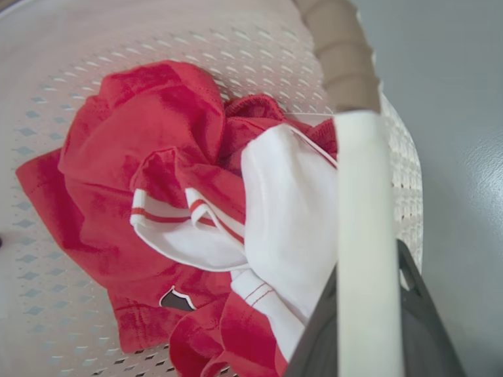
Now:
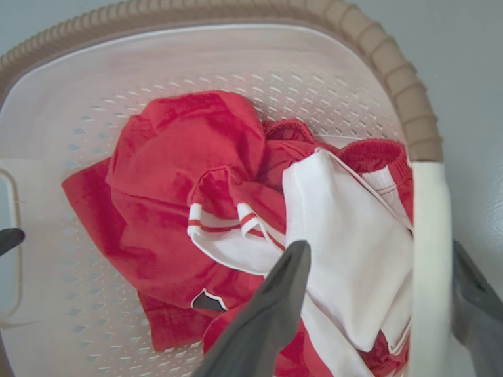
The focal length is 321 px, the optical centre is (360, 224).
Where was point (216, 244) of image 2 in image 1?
moved
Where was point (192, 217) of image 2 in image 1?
moved
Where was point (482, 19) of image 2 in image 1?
out of view
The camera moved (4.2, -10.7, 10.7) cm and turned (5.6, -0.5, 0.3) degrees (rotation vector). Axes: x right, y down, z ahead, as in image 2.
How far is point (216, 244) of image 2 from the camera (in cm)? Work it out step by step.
In image 1: it moved, so can't triangulate
Depth by eye ≈ 16.8 cm
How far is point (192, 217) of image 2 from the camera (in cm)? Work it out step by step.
In image 1: it moved, so can't triangulate
Depth by eye ≈ 16.2 cm
